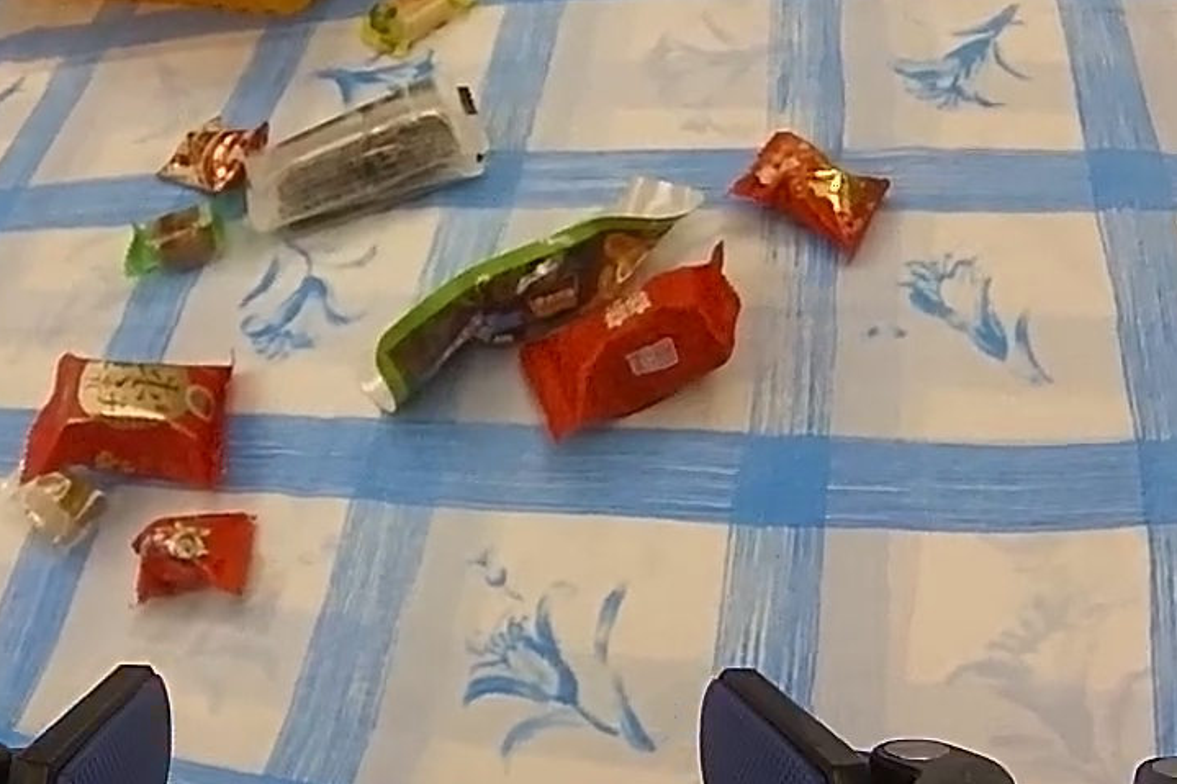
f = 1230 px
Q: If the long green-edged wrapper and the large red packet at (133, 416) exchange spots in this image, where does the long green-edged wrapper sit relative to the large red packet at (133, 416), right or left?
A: Left
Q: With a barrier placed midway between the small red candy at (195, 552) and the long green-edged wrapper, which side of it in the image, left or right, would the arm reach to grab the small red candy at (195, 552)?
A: Left
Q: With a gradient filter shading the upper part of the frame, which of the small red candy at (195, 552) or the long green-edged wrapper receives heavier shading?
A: The long green-edged wrapper
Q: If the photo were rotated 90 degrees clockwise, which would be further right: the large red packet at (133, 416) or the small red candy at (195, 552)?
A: The large red packet
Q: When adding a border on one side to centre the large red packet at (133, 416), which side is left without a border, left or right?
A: Right
